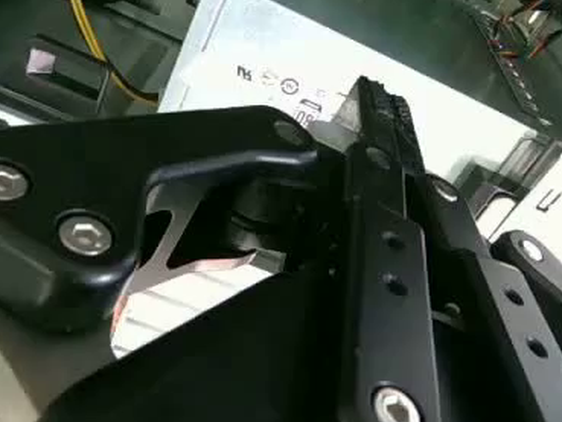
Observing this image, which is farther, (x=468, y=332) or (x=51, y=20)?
(x=51, y=20)

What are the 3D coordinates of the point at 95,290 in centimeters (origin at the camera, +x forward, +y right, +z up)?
(7.2, -2.1, -0.9)

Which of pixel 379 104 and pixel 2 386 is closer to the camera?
pixel 2 386

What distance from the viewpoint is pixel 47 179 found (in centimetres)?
8.1

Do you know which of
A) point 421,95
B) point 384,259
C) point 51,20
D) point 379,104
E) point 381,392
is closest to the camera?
point 381,392

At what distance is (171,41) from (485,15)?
0.626ft

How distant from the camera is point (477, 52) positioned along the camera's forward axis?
0.874ft

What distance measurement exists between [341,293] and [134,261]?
2.7cm

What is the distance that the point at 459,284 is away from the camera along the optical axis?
9.7 centimetres

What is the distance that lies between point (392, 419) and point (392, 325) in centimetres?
1.4

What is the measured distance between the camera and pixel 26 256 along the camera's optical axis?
7.1 centimetres

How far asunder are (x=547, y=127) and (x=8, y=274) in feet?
0.69

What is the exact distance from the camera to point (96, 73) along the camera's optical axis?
234 mm

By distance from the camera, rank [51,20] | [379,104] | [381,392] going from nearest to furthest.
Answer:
[381,392]
[379,104]
[51,20]

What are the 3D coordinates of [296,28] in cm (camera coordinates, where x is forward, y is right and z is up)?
(20.7, 0.5, 6.4)

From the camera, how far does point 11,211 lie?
74 mm

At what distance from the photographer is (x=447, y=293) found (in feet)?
0.33

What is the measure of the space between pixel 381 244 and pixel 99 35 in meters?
0.29

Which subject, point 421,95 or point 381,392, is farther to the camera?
point 421,95

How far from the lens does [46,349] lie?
0.07 m

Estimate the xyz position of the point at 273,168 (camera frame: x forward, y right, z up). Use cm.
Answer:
(10.6, -0.1, 0.8)

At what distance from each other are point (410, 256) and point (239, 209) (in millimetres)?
34

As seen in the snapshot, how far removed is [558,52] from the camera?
0.27m
